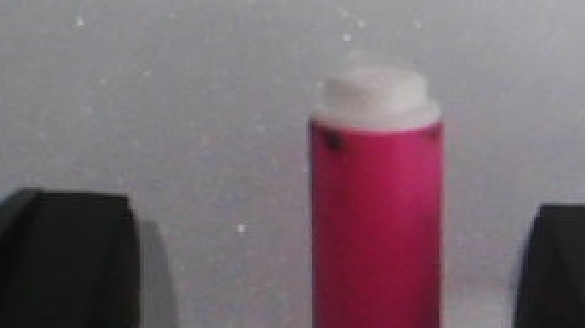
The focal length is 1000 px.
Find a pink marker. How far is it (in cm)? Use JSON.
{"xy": [378, 132], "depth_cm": 11.1}
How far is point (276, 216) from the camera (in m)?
0.126
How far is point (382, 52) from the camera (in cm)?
12.4
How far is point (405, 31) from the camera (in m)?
0.124
